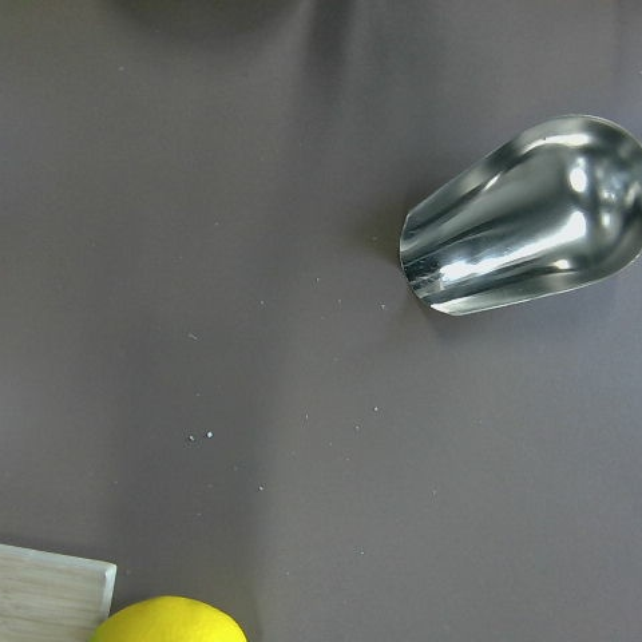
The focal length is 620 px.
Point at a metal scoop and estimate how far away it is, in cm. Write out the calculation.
Pixel: (554, 210)
Endpoints: (557, 118), (623, 267)
Span in the image = √((623 - 557)² + (267 - 118)²) = 163 px
True span ≈ 9.4 cm
Distance = focal length × true span / span in the image = 620 × 9.4 / 163 = 35.8 cm
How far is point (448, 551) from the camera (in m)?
0.38
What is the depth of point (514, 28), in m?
0.40
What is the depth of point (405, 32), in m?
0.40
